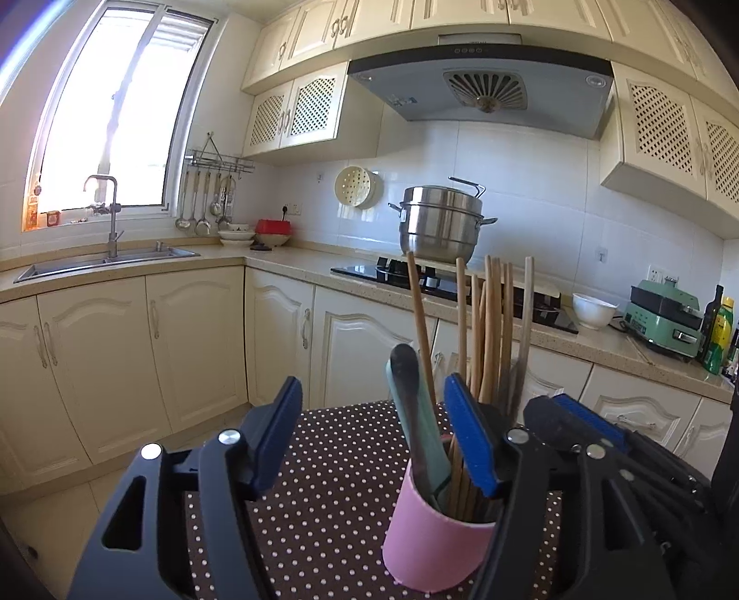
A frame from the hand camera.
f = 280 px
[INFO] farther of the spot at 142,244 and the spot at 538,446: the spot at 142,244
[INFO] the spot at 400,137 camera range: 122.5 centimeters
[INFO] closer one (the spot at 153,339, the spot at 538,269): the spot at 153,339
